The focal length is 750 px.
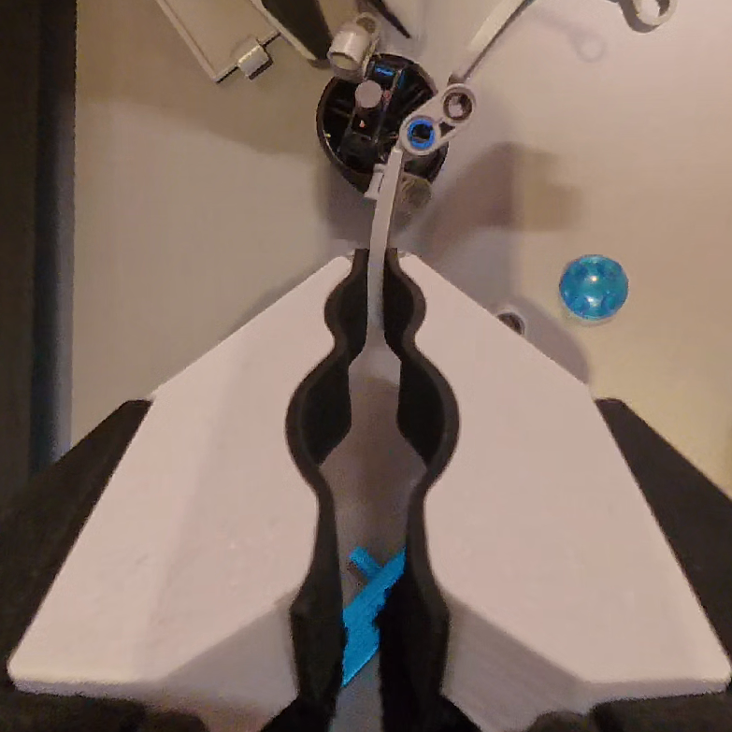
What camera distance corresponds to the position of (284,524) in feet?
0.257

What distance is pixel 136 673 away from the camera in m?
0.065

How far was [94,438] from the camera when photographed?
8.9 cm

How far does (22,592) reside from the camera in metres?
0.071

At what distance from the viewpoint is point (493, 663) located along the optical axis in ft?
0.229

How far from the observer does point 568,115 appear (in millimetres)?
186

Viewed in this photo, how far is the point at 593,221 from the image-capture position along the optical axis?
18.5cm

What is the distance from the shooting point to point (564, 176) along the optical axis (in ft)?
0.611

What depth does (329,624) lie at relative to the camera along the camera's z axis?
0.079 m
